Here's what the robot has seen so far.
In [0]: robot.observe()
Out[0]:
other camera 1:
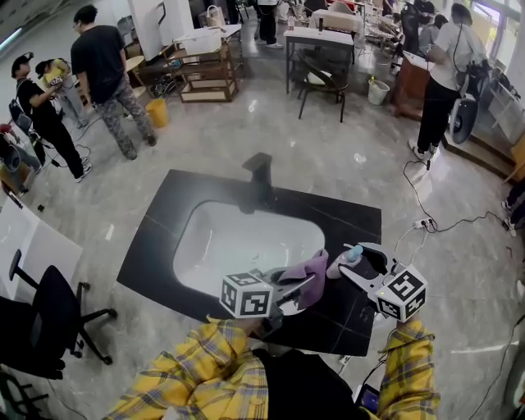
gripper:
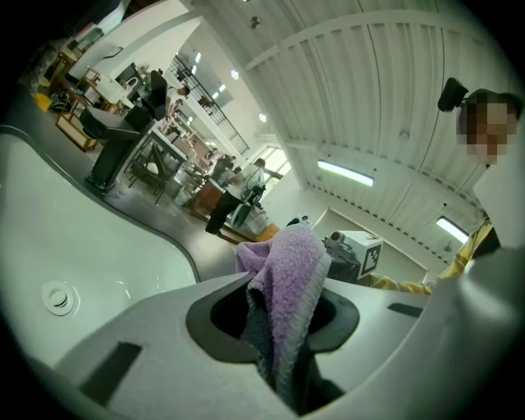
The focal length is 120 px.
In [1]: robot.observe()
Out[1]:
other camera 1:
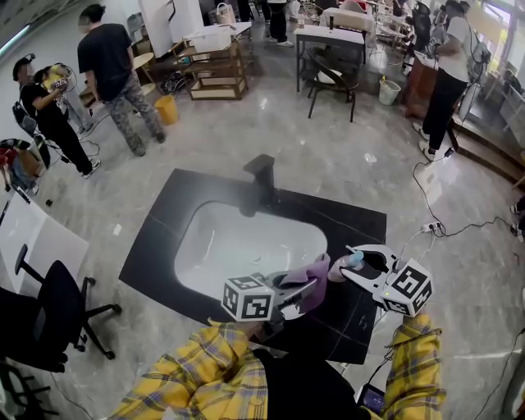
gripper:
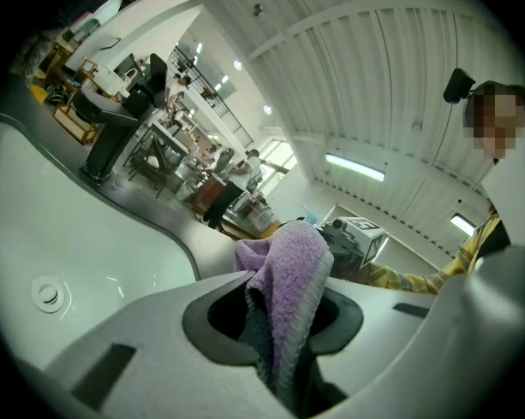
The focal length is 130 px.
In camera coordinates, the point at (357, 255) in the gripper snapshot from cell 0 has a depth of 0.18 m.
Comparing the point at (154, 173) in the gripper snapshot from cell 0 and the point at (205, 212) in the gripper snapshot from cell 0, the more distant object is the point at (205, 212) in the gripper snapshot from cell 0.
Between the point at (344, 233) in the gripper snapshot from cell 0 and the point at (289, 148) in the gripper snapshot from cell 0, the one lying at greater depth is the point at (289, 148) in the gripper snapshot from cell 0.
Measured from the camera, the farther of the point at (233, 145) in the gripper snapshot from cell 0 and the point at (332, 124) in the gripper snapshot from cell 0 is the point at (233, 145) in the gripper snapshot from cell 0.
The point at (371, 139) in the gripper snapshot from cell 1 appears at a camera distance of 1.55 m.
